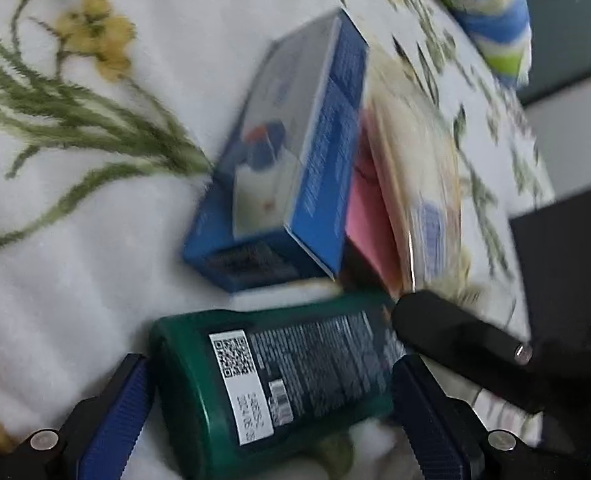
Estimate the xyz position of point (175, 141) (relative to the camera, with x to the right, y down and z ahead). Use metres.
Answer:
(-0.041, -0.035, 0.132)

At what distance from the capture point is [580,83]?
1.639m

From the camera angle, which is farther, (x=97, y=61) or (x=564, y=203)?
(x=564, y=203)

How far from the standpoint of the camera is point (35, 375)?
0.078 meters

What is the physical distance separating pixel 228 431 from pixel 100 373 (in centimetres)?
3.7

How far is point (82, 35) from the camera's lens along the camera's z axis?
0.116m

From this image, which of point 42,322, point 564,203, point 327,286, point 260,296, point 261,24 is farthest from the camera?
point 564,203

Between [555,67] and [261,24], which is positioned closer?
[261,24]

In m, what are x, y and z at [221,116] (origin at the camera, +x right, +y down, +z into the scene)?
(-0.029, -0.049, 0.151)

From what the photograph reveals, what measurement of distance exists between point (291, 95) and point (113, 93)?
0.063 metres

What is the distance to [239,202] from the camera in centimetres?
11.6

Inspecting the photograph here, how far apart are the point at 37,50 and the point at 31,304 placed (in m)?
0.085

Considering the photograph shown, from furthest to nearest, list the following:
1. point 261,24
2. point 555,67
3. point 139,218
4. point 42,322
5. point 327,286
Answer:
point 555,67 → point 261,24 → point 327,286 → point 139,218 → point 42,322

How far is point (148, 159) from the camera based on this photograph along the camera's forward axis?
0.122m

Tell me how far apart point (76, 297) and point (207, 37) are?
12.7 centimetres

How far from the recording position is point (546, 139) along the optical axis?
1850 millimetres

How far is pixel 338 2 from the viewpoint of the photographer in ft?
0.889

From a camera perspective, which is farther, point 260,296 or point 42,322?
point 260,296

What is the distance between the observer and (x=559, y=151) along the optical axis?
1788 millimetres

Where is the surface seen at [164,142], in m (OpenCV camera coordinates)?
(-0.044, -0.034, 0.129)

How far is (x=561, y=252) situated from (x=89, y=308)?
41.6cm

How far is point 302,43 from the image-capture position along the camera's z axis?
0.164 metres

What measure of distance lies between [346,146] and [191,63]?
73 mm
